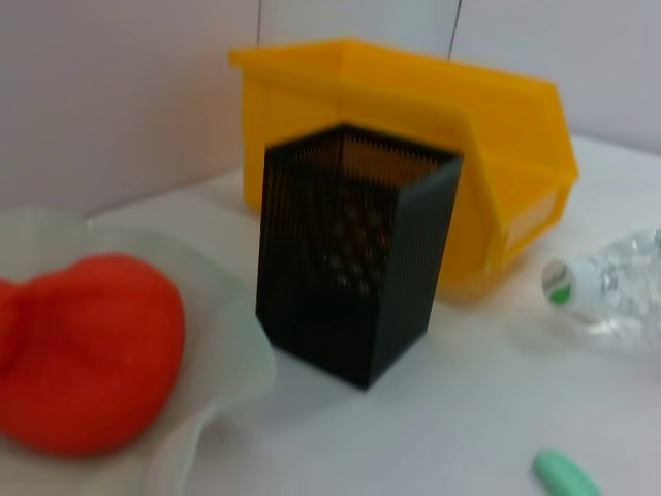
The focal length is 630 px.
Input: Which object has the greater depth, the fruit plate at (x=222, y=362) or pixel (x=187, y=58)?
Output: pixel (x=187, y=58)
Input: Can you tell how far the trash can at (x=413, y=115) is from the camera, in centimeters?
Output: around 36.5 centimeters
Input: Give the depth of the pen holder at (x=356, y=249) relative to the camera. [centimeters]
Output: around 28.3 centimeters
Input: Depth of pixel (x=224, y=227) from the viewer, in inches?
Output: around 18.2 inches
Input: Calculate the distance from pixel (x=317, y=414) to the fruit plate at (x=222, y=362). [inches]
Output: around 2.4 inches
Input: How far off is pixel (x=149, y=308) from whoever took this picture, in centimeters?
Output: around 25.0 centimeters
